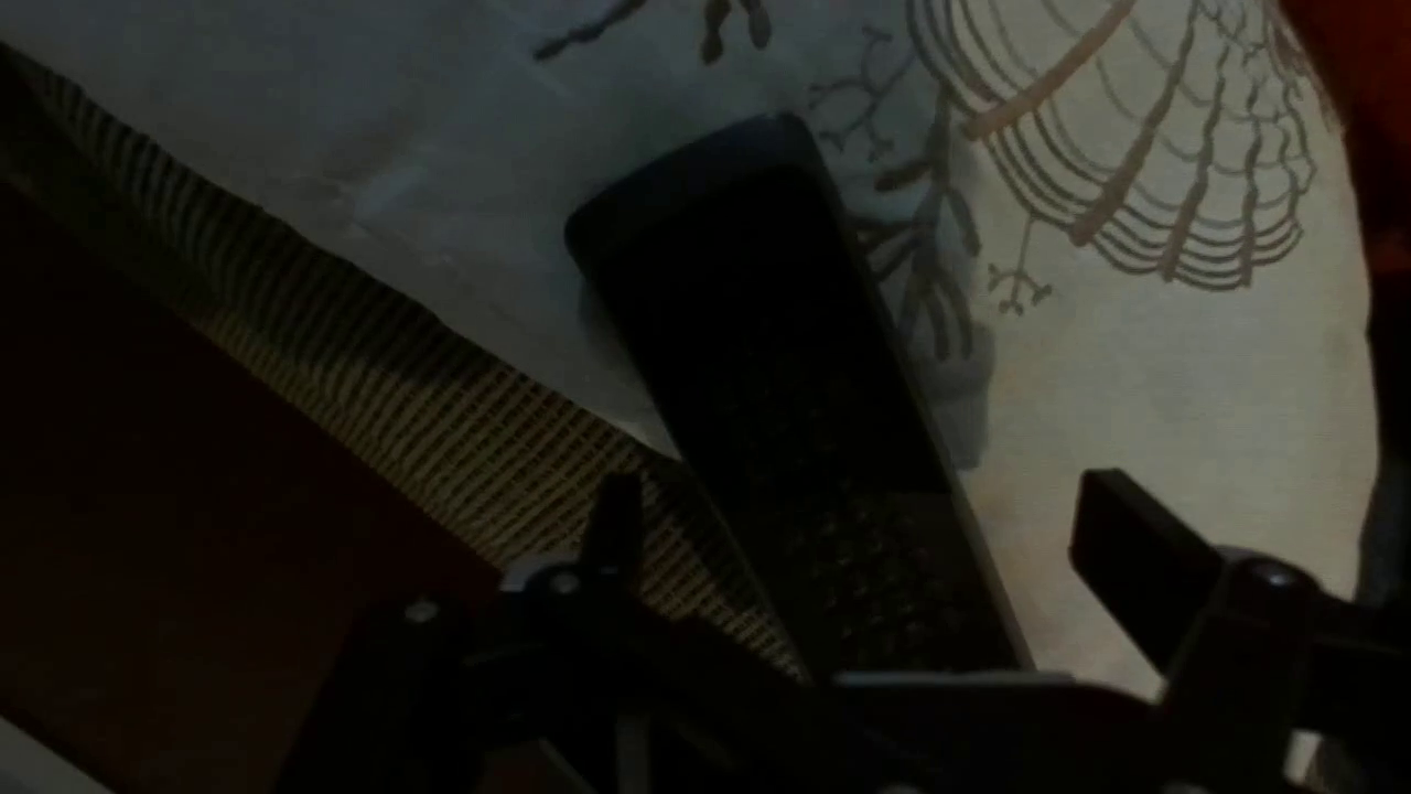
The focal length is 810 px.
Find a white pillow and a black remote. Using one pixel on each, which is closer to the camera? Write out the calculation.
White pillow: pixel (1156, 385), depth ≈ 20.0 cm
Black remote: pixel (772, 385), depth ≈ 16.8 cm
Compare the depths: 16.8 < 20.0
Answer: black remote
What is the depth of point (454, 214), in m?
0.163
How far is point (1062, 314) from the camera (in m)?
0.189
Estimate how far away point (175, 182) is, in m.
0.232
